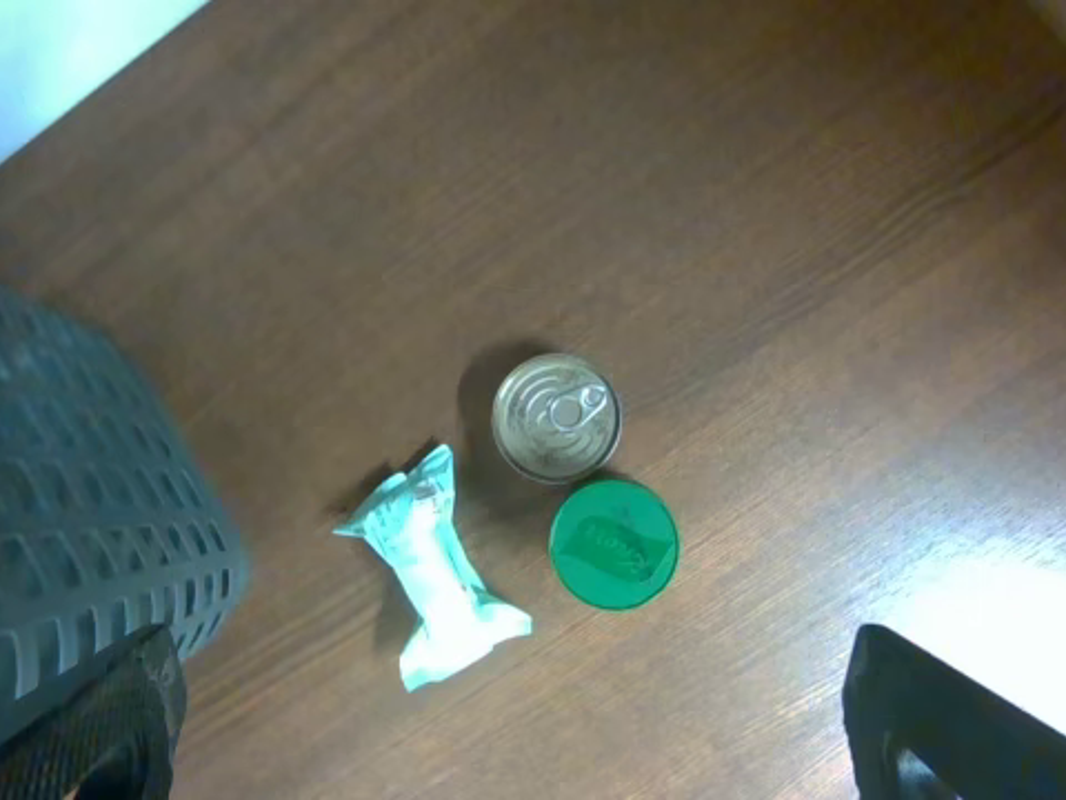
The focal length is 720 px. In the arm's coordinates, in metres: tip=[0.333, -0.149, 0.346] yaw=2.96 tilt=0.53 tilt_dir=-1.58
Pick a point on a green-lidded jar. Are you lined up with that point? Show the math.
Green-lidded jar: pixel (616, 543)
Spot straight below the gripper: (575, 518)
Gap right in the picture ≈ 0.021 m
Gap up in the picture ≈ -0.012 m
Picture right, in the arm's axes = (cos(yaw), sin(yaw)) = (cos(2.96), sin(2.96)) = (-0.984, 0.181)
Picture up, in the arm's axes = (-sin(yaw), cos(yaw)) = (-0.181, -0.984)
Move = gap right × picture right + gap up × picture up = 0.021 × (-0.984, 0.181) + (-0.012) × (-0.181, -0.984) = (-0.018, 0.016) m
Target = tip + move = (0.333, -0.149) + (-0.018, 0.016) = (0.315, -0.133) m
Length of the move = √((-0.018)² + 0.016²) = 0.024 m
Lined up (within 0.02 m)? 0.024 ≥ 0.02, so no
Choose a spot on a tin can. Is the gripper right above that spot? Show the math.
Tin can: pixel (556, 401)
Spot straight below the gripper: (575, 518)
Gap right in the picture ≈ -0.013 m
Gap up in the picture ≈ 0.065 m
Picture right, in the arm's axes = (cos(yaw), sin(yaw)) = (cos(2.96), sin(2.96)) = (-0.984, 0.181)
Picture up, in the arm's axes = (-sin(yaw), cos(yaw)) = (-0.181, -0.984)
Move = gap right × picture right + gap up × picture up = -0.013 × (-0.984, 0.181) + 0.065 × (-0.181, -0.984) = (0.001, -0.066) m
Target = tip + move = (0.333, -0.149) + (0.001, -0.066) = (0.334, -0.215) m
Length of the move = √(0.001² + (-0.066)²) = 0.066 m
Lined up (within 0.02 m)? 0.066 ≥ 0.02, so no
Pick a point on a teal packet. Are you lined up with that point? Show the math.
Teal packet: pixel (403, 523)
Spot straight below the gripper: (575, 518)
Gap right in the picture ≈ -0.102 m
Gap up in the picture ≈ -0.006 m
Picture right, in the arm's axes = (cos(yaw), sin(yaw)) = (cos(2.96), sin(2.96)) = (-0.984, 0.181)
Picture up, in the arm's axes = (-sin(yaw), cos(yaw)) = (-0.181, -0.984)
Move = gap right × picture right + gap up × picture up = -0.102 × (-0.984, 0.181) + (-0.006) × (-0.181, -0.984) = (0.101, -0.013) m
Target = tip + move = (0.333, -0.149) + (0.101, -0.013) = (0.434, -0.162) m
Length of the move = √(0.101² + (-0.013)²) = 0.102 m
Lined up (within 0.02 m)? 0.102 ≥ 0.02, so no
